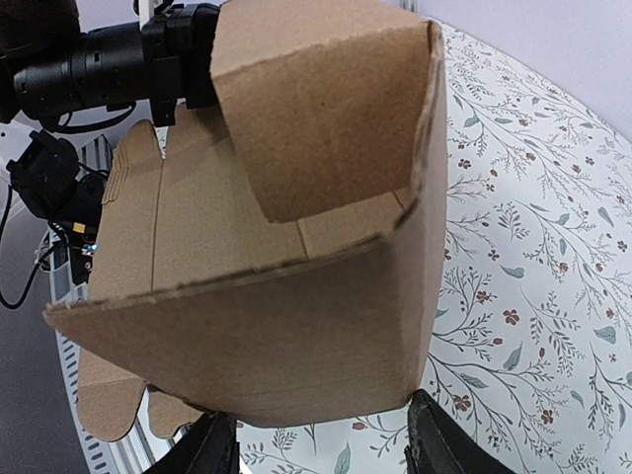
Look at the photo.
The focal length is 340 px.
Input: distance camera pixel <542, 287>
Output: 290 mm, roughly.
Input: Pixel <585, 271> to pixel <319, 161>, how far?
Output: Close to 374 mm.
Input: How far into the scene is pixel <71, 58>, counting from the camera?
Output: The camera is 156 mm from pixel <71, 58>.
Input: Which sits in front relative to the camera, pixel <319, 161> or pixel <42, 376>?
Output: That would be pixel <319, 161>.
Input: Work out how far pixel <585, 271> is from the camera's viewpoint.
Output: Estimated at 291 mm.
Input: From where this photo was taken, how far away is pixel <494, 61>?
Output: Maybe 517 mm.
